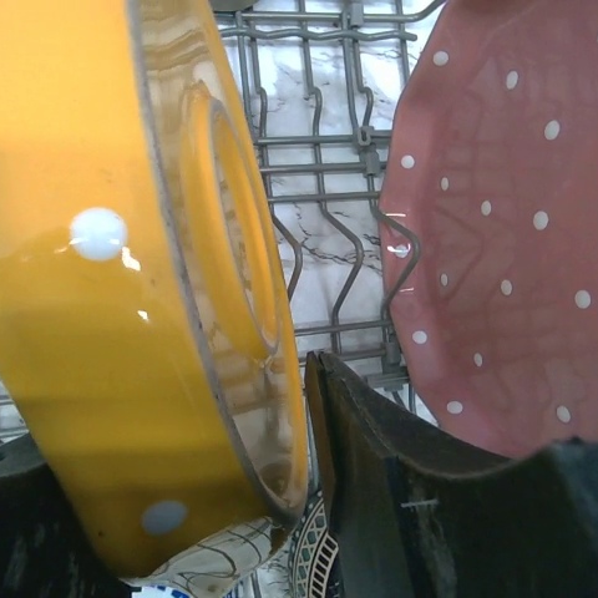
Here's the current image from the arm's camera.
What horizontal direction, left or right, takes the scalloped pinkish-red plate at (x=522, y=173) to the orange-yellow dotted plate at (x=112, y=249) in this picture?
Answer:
Left
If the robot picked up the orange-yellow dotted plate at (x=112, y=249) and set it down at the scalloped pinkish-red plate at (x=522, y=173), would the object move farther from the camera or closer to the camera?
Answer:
Farther
